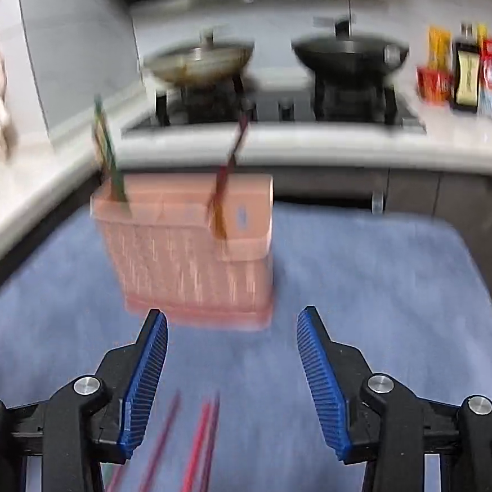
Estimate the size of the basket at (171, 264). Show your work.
Real size: about 17.0 cm
Edges: (181, 174), (181, 321)
Size in the image = 321 - 174 = 147 px
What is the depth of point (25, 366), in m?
0.347
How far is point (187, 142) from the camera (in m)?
0.746
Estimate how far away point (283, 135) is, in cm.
71.7
